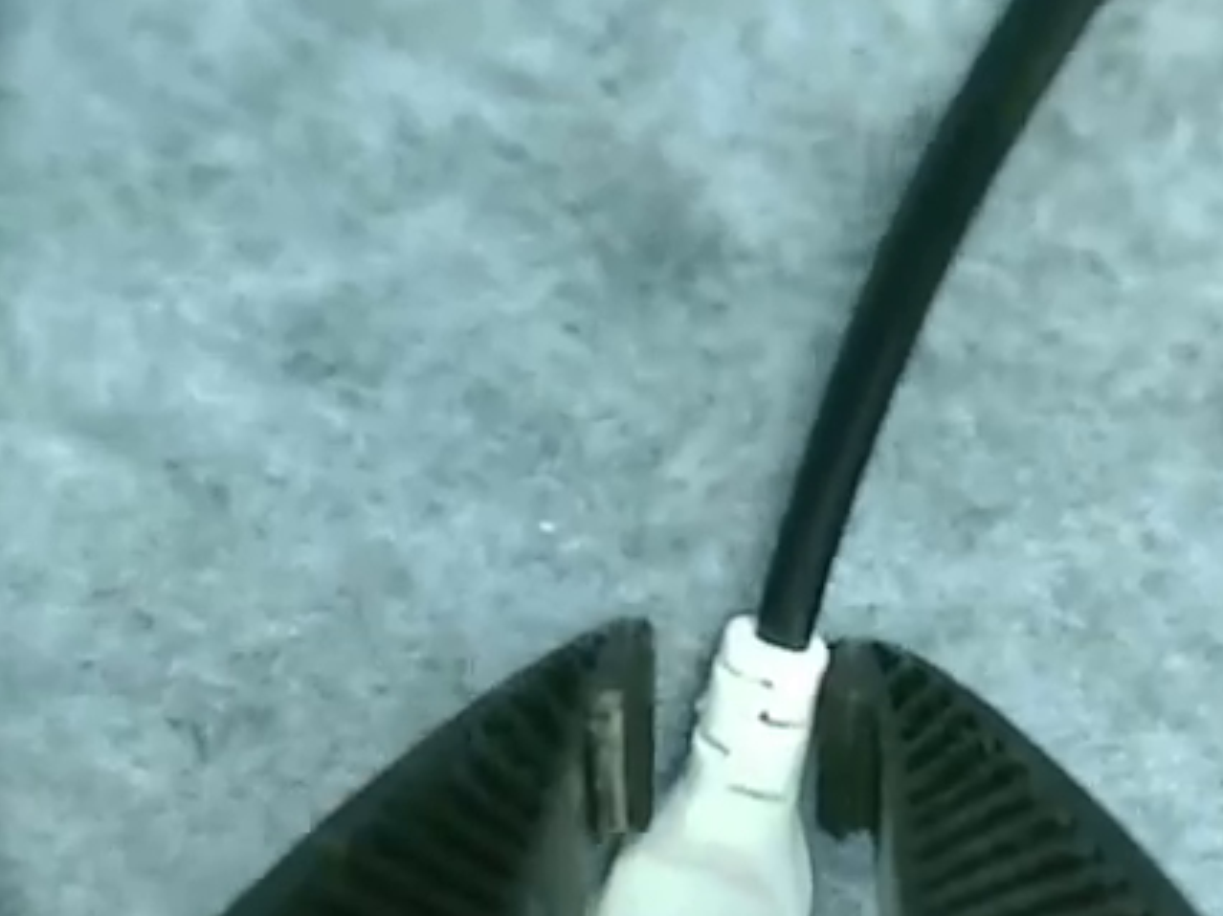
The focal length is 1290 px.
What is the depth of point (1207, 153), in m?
0.097
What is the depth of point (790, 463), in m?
0.108
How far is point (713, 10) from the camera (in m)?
0.093
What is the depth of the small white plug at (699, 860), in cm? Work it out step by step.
Physical span ≈ 1.7 cm
Edge pixels: (617, 858), (809, 865)
Span in pixels = √((809 - 617)² + (865 - 858)²) = 192 px
Depth = focal length · physical span / span in pixels = 1290 · 1.7 / 192 = 11.4 cm
